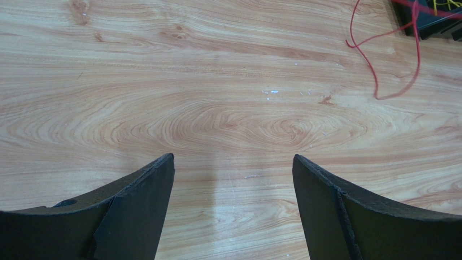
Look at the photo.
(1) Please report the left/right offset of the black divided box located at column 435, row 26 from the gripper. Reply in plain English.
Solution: The sideways correction needed to align the end effector with the black divided box is 32.2cm right.
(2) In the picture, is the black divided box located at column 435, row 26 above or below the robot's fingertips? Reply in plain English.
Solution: In the picture, the black divided box located at column 435, row 26 is above the robot's fingertips.
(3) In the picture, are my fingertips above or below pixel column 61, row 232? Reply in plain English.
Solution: The fingertips appear above pixel column 61, row 232 in the picture.
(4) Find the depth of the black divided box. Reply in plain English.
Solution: Along the camera's viewing axis, the black divided box is 37.3cm out.
